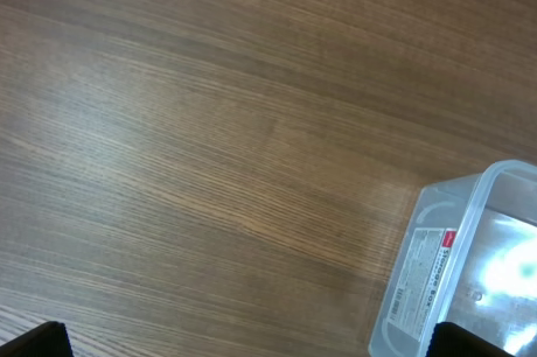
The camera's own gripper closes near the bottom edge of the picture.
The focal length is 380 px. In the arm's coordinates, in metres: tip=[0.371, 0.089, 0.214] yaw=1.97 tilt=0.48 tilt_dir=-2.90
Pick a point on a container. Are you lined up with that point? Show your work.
Container: pixel (510, 268)
Spot straight below the gripper: (229, 250)
Error right in the image ~ 0.262 m
Error up in the image ~ -0.017 m
Image right, in the arm's axes = (cos(yaw), sin(yaw)) = (cos(1.97), sin(1.97)) = (-0.389, 0.921)
Image up, in the arm's axes = (-sin(yaw), cos(yaw)) = (-0.921, -0.389)
Move = error right * image right + error up * image up = 0.262 * (-0.389, 0.921) + (-0.017) * (-0.921, -0.389) = (-0.086, 0.248) m
Goal = tip + move = (0.371, 0.089) + (-0.086, 0.248) = (0.285, 0.337) m
Distance to move = sqrt((-0.086)**2 + 0.248**2) = 0.262 m
Lined up (within 0.02 m)? 0.262 >= 0.02, so no
